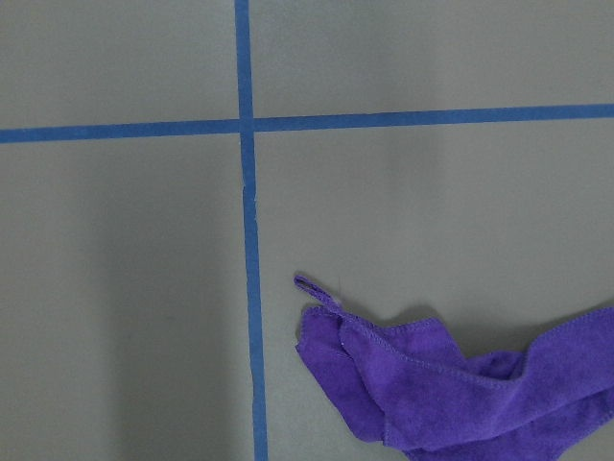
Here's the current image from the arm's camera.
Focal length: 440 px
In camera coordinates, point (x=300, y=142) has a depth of 32.2 cm.
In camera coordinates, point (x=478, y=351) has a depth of 33.2 cm.
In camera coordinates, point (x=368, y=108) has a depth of 32.2 cm.
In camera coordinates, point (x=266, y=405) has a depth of 33.0 cm.
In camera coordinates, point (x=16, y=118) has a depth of 32.0 cm.
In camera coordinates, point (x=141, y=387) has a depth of 32.8 cm.
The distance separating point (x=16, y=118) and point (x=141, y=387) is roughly 21.6 cm.
